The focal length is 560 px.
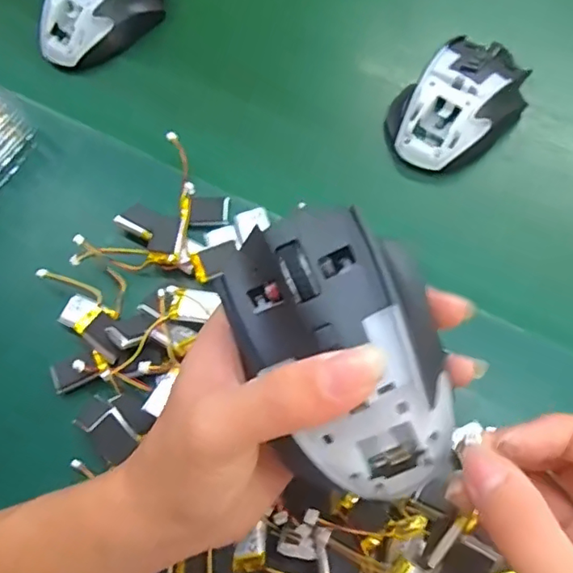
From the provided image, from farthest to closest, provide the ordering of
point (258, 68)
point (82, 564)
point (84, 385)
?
point (258, 68), point (84, 385), point (82, 564)

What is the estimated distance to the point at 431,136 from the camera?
0.400 metres

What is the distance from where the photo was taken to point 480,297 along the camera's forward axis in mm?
916

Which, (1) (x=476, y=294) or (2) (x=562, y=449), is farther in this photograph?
(1) (x=476, y=294)

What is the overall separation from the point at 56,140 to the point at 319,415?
33.2 centimetres

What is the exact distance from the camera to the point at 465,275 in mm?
918

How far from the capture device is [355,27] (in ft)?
2.354

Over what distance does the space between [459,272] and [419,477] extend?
0.754 metres

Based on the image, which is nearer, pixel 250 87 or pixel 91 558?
pixel 91 558

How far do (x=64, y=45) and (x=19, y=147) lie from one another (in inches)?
4.05

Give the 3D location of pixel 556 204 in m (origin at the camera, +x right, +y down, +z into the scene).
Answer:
(0.413, -0.125, 0.862)

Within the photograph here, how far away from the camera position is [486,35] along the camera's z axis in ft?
2.402

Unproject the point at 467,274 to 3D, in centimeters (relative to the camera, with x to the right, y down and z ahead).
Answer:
(29.8, -1.8, 91.7)

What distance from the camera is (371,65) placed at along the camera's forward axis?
2.451 ft

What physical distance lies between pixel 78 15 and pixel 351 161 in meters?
0.419

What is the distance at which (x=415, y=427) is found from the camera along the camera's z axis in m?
0.193

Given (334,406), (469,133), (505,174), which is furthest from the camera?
(505,174)

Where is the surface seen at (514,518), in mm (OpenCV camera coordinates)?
(76, 77, 180)

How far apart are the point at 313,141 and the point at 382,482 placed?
23.67 inches

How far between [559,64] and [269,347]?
73.8 centimetres

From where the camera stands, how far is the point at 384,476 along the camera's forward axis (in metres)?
0.213

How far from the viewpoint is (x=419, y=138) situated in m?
0.404
